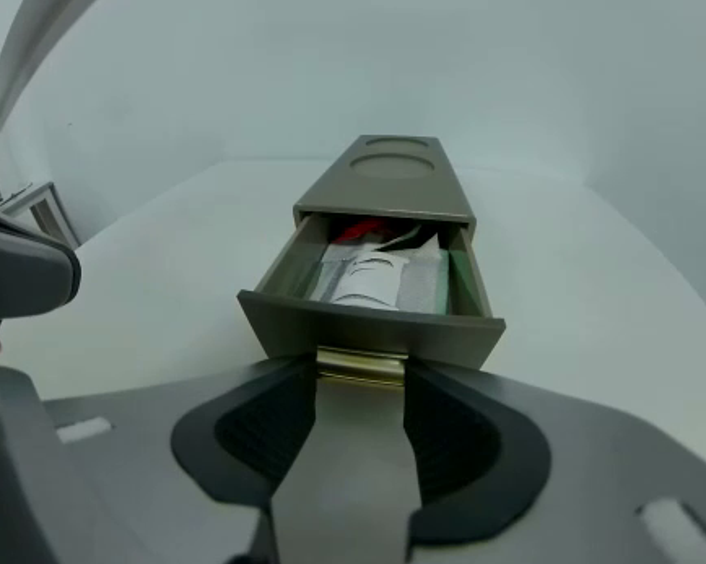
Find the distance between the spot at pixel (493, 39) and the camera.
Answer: Approximately 23.5 cm.
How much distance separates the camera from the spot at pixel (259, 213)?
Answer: Approximately 29.4 cm.
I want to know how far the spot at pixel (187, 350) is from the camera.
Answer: Approximately 16.0 cm.
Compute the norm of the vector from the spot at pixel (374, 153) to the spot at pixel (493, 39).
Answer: Approximately 31.8 cm.
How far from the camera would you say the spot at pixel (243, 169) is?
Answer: Approximately 43.5 cm.
